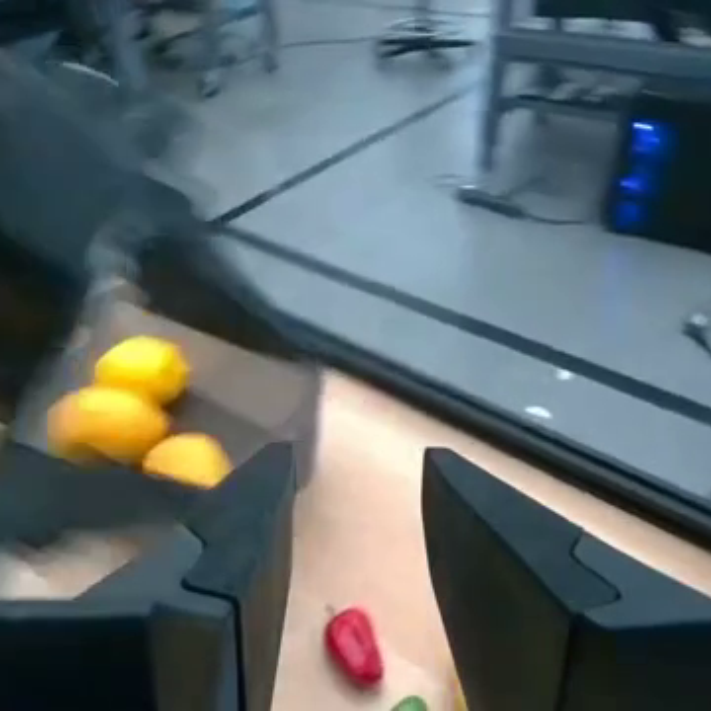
Operator: Comparing the red pepper with the yellow fruit seen at column 145, row 366, which one lies farther from the fingertips of the gripper?
Robot: yellow fruit
Operator: Horizontally in the photo, is the path from the lemon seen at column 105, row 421 to the red pepper to the right or to the left?
Robot: right
Operator: Regarding the picture, is the lemon down or up from the red pepper?
Robot: up
